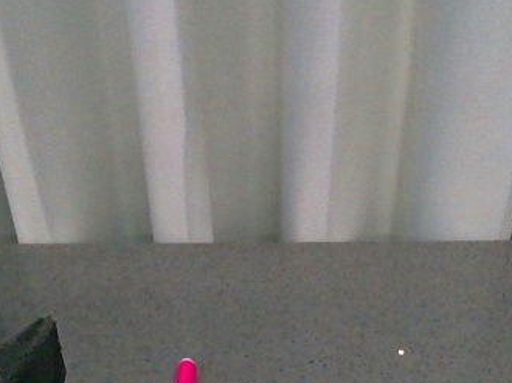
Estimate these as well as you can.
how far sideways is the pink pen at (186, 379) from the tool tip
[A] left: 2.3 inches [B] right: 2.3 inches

A

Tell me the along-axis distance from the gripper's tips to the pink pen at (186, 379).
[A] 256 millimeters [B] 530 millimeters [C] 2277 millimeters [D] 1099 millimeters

A

